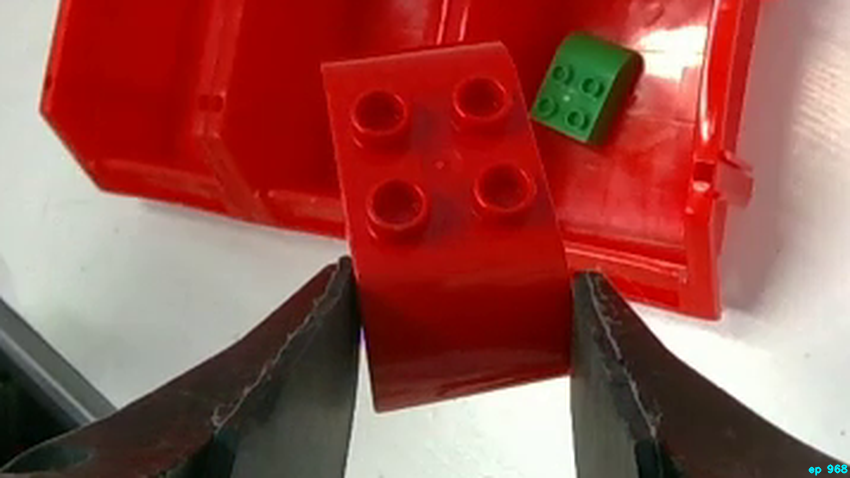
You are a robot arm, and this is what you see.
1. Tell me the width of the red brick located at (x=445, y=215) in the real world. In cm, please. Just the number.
3.2
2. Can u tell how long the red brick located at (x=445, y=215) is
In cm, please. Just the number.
5.7
